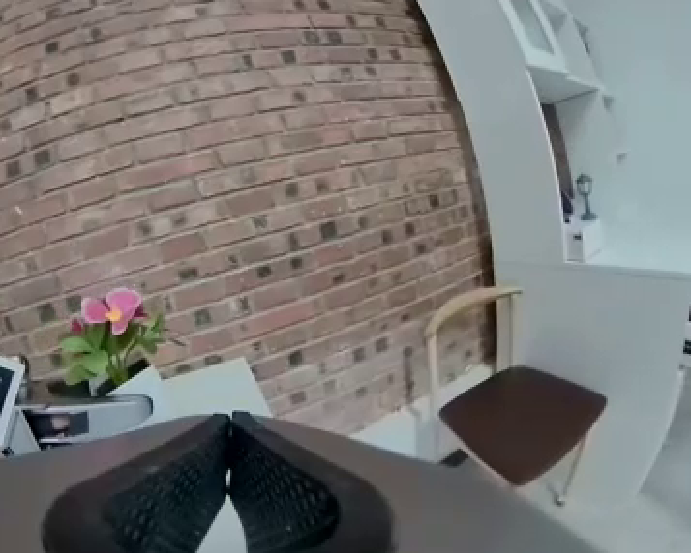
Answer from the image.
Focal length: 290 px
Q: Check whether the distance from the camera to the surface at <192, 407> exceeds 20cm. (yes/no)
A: yes
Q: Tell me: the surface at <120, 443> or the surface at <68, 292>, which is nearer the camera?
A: the surface at <120, 443>
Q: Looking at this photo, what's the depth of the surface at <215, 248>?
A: 61.3cm
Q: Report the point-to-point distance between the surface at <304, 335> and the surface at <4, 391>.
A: 66.2cm
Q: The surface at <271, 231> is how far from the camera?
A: 67.8cm
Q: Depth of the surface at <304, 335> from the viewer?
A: 74.9cm
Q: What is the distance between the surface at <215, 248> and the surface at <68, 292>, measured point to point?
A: 36.3cm
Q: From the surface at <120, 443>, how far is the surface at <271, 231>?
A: 64.6cm
